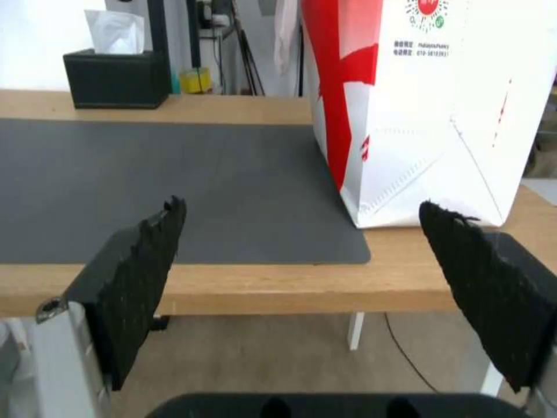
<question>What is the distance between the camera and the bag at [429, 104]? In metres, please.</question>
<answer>0.286</answer>
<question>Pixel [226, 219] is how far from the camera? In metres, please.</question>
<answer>0.358</answer>
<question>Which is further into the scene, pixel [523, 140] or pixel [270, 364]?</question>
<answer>pixel [270, 364]</answer>
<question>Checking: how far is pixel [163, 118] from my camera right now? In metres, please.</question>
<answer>0.601</answer>
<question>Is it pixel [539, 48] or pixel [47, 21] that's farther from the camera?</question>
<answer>pixel [47, 21]</answer>
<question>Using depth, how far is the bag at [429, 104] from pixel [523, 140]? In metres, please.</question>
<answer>0.116</answer>
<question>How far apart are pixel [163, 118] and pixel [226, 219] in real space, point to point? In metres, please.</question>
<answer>0.340</answer>
